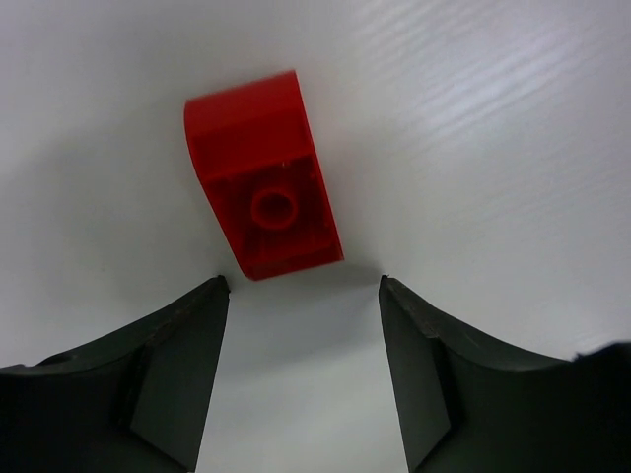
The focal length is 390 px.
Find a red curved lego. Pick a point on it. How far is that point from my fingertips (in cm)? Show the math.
Where the fingertips would meet: at (301, 285), depth ≈ 14.9 cm
Red curved lego: at (248, 135), depth ≈ 9.8 cm
Ahead = object depth - fingertip depth = 9.8 - 14.9 = -5.1 cm
Right of the fingertips ≈ -1.1 cm
Down from the fingertips ≈ -4.4 cm
Straight-line distance = √(ahead² + right² + down²) = √((-5.1)² + (-1.1)² + (-4.4)²) = 6.8 cm
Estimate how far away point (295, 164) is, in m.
0.105
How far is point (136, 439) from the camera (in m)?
0.073
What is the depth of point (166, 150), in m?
0.118
